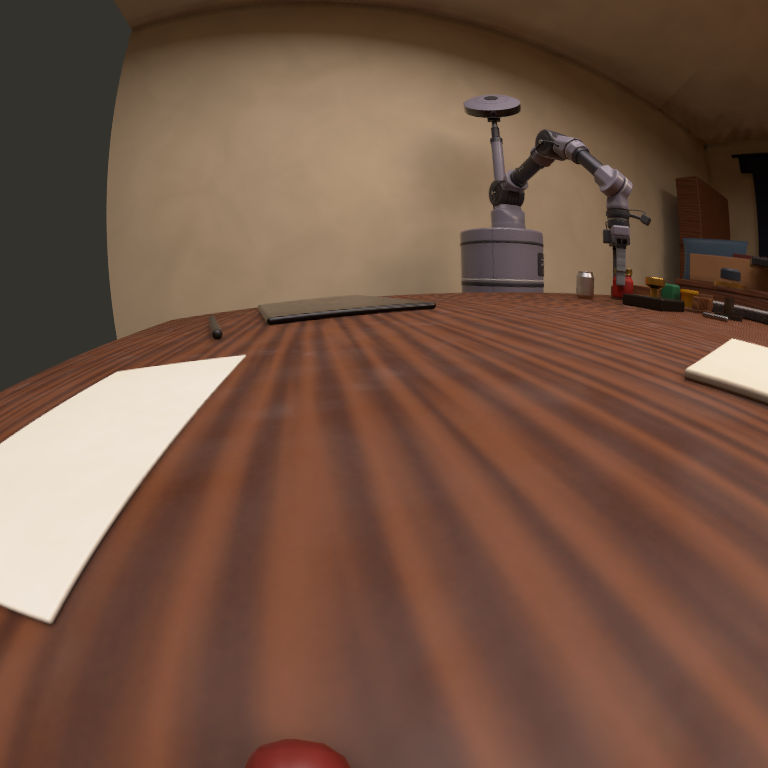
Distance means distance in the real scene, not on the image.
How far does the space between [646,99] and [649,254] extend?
157.5 cm

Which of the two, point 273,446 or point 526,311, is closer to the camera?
point 273,446

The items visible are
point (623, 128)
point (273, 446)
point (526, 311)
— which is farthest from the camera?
point (623, 128)

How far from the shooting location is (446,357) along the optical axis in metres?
0.232

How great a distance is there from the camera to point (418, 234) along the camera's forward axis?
67.39 inches

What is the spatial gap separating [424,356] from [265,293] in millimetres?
1564

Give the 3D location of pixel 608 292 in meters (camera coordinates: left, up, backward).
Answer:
(-1.673, 0.682, -2.145)

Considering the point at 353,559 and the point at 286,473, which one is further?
the point at 286,473

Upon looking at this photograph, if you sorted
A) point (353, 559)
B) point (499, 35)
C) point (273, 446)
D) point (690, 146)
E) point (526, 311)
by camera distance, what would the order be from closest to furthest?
1. point (353, 559)
2. point (273, 446)
3. point (526, 311)
4. point (499, 35)
5. point (690, 146)

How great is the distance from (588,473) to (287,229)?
1.740 meters

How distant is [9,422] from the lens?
0.138 metres

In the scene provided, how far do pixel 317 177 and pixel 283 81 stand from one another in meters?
0.634

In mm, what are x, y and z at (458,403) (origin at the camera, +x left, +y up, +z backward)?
(-33, -9, -150)

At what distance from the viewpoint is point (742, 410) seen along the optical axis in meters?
0.110

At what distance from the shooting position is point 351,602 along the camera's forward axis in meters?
0.055

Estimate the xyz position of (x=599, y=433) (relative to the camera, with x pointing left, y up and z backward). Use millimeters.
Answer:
(-80, -18, -111)

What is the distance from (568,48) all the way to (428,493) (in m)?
3.091

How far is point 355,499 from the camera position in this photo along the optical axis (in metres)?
0.087

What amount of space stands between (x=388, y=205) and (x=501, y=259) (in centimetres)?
79.3

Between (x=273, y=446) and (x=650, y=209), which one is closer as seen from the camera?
(x=273, y=446)

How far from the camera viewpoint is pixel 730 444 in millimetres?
86

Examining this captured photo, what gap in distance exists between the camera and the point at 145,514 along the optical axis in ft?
0.251

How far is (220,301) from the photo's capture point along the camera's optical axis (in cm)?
156.0
